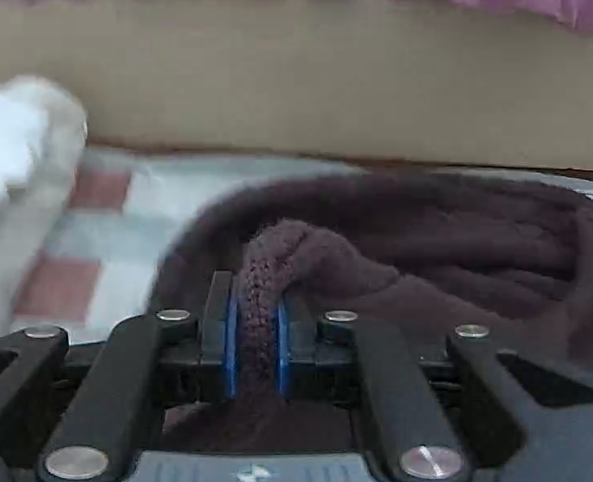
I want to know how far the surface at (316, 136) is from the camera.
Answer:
about 62.2 centimetres
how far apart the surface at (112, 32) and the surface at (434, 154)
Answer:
about 35.7 centimetres
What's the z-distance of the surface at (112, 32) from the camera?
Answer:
about 55.0 centimetres
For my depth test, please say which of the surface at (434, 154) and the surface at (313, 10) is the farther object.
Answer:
the surface at (434, 154)
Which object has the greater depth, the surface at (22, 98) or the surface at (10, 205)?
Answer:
the surface at (22, 98)
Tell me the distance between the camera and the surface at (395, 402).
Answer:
about 7.9 centimetres
